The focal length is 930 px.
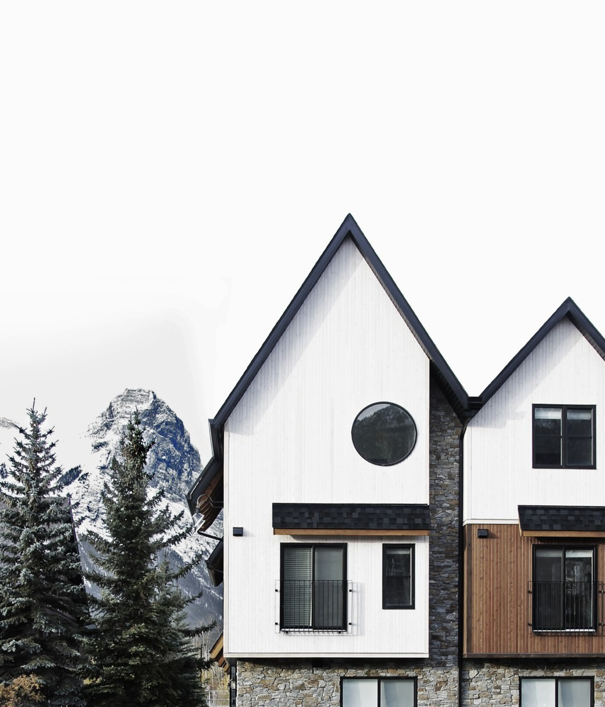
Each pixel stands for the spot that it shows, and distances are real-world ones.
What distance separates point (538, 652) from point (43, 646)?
11260mm

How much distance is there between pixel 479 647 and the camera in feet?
60.8

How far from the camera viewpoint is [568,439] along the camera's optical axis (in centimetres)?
1926

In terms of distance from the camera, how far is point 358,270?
1944 cm

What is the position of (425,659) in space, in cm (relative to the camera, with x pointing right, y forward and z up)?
(248, 1877, -617)

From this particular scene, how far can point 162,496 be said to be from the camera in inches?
975

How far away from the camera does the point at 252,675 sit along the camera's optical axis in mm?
18558

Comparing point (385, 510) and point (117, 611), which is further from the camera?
point (117, 611)

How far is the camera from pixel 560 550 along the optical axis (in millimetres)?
18886

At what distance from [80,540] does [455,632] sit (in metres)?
10.9

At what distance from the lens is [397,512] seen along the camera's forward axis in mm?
18576

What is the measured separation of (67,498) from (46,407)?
2.48m

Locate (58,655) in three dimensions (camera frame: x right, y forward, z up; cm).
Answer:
(-568, 2181, -706)

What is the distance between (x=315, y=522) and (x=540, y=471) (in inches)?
188

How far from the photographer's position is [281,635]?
1835 cm

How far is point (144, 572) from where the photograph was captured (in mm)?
23025

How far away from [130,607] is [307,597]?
6186 mm

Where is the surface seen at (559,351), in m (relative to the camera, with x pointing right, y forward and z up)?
(5.41, 19.54, 0.03)

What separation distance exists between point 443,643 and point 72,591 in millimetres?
8649

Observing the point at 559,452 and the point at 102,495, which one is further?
the point at 102,495

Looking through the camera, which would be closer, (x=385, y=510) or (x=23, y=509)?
(x=385, y=510)
